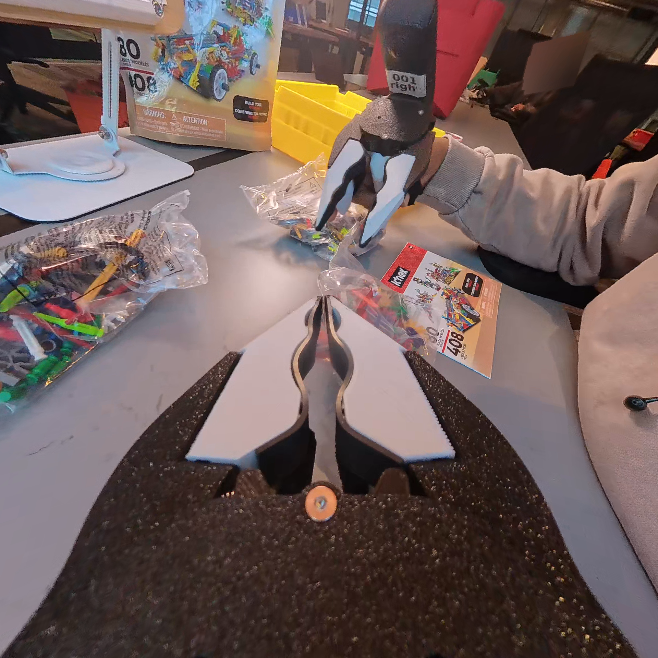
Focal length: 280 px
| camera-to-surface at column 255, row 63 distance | 44.2 centimetres |
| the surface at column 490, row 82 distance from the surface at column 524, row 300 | 436.4 centimetres |
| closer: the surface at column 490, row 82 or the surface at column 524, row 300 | the surface at column 524, row 300 |
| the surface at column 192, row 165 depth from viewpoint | 43.0 centimetres |
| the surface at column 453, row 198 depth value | 36.4 centimetres |
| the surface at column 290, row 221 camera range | 32.4 centimetres |
